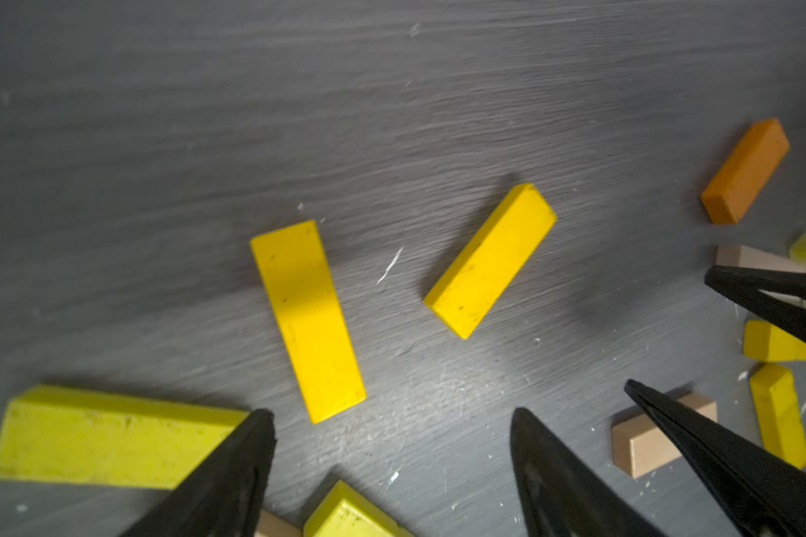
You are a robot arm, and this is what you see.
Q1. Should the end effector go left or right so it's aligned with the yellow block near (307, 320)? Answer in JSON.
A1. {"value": "left"}

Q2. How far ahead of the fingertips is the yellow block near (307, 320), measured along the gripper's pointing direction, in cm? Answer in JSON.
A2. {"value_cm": 5.4}

